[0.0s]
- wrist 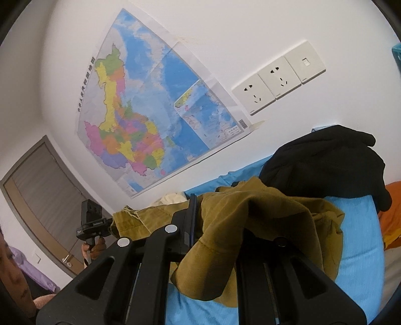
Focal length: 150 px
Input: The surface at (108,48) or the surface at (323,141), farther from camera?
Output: the surface at (108,48)
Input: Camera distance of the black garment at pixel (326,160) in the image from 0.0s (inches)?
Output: 10.5 in
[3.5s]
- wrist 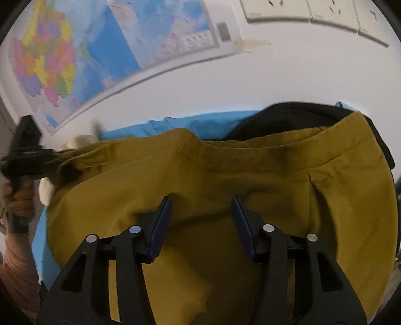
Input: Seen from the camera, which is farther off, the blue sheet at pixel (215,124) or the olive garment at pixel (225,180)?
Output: the blue sheet
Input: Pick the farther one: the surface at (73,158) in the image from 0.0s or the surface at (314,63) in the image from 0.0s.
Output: the surface at (73,158) in the image from 0.0s
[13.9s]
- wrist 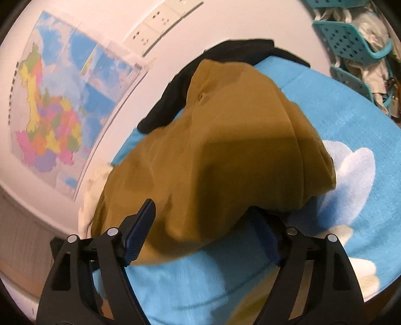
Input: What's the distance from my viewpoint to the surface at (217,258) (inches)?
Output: 4.7 in
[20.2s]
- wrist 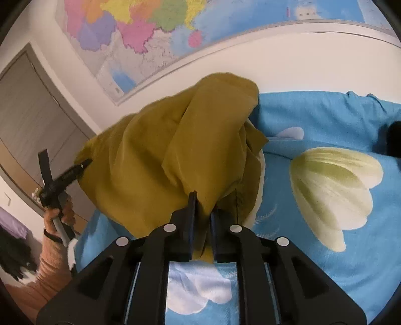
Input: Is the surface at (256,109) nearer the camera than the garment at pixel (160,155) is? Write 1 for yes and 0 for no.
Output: 0
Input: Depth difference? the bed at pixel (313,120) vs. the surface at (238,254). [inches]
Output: 4.8 in
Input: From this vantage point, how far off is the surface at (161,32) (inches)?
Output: 8.2 in
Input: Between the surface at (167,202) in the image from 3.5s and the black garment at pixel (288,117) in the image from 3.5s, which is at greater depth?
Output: the black garment at pixel (288,117) in the image from 3.5s
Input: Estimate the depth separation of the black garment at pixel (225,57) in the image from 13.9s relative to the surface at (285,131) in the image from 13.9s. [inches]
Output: 7.4 in
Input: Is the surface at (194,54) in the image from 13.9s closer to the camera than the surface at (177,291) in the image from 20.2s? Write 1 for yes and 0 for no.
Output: 0
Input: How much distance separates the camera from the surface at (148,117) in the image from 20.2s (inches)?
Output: 7.1 in
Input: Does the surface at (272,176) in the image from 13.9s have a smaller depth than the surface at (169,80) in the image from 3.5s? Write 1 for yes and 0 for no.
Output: 1
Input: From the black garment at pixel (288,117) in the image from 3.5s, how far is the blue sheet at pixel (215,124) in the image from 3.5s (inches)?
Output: 5.3 in
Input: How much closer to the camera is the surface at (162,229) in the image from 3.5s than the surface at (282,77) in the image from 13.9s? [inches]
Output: 3.0 in
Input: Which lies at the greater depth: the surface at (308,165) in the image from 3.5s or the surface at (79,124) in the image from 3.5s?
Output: the surface at (79,124) in the image from 3.5s
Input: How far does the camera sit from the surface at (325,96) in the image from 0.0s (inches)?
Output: 11.0 in
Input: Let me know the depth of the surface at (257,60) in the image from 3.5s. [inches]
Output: 7.2 in
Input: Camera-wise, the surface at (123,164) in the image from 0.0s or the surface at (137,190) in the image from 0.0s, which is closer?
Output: the surface at (123,164) in the image from 0.0s
